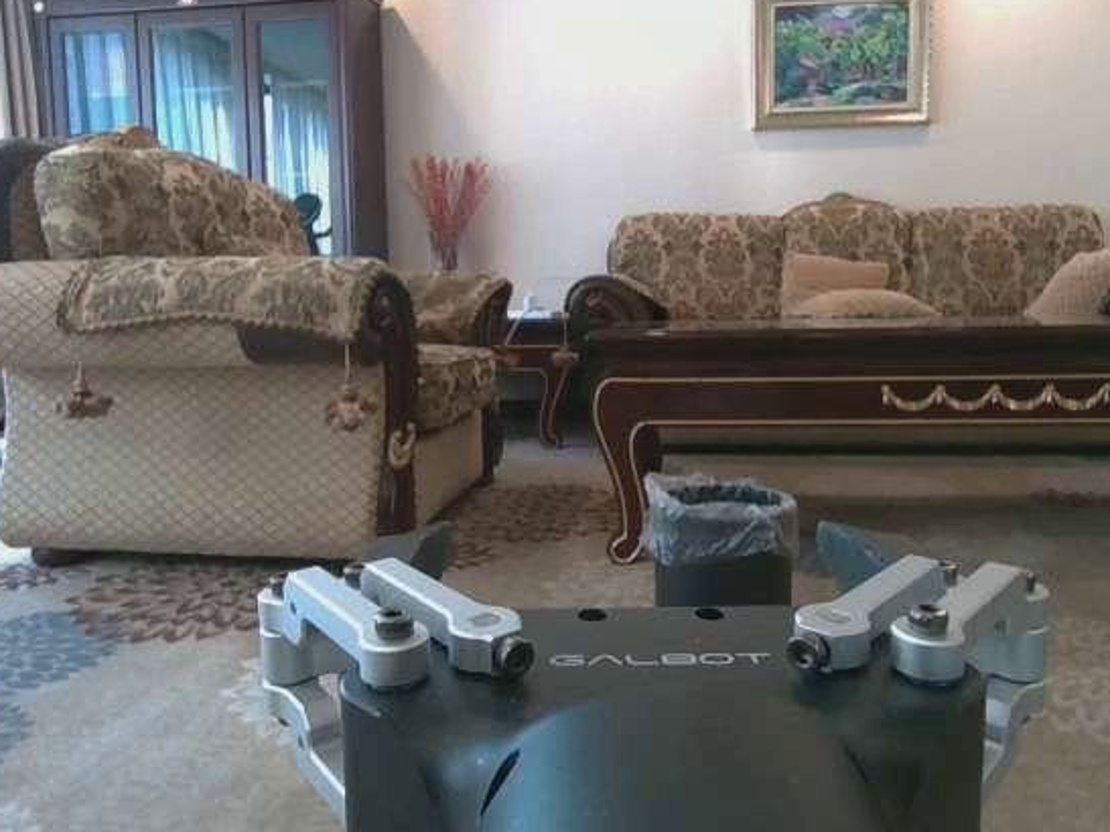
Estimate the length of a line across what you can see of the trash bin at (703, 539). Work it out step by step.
True size ≈ 22.3 cm
Opposite edges: (648, 539), (796, 539)
Size in the image = 796 - 648 = 148 px
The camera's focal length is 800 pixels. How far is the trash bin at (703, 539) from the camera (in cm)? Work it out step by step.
Depth = focal length * true size / size in the image = 800 * 22.3 / 148 = 120.5 cm
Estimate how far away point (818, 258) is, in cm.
343.5
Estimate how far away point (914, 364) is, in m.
1.67
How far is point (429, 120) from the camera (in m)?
3.96
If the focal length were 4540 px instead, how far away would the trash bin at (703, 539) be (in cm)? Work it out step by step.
Depth = focal length * true size / size in the image = 4540 * 22.3 / 148 = 684.1 cm
